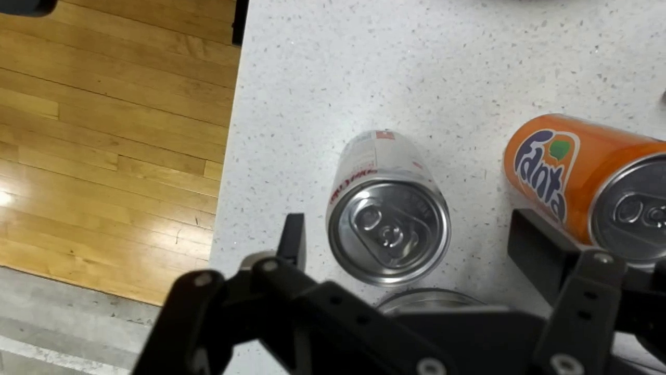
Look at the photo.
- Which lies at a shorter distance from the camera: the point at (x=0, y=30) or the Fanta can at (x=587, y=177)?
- The Fanta can at (x=587, y=177) is closer.
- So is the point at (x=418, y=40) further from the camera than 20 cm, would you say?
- Yes.
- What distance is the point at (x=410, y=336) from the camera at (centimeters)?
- It's 7.7 cm away.
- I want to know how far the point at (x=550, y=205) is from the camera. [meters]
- That's 0.192 m.
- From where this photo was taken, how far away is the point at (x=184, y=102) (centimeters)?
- Approximately 113.8 cm.
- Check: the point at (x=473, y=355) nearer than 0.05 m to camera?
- No.
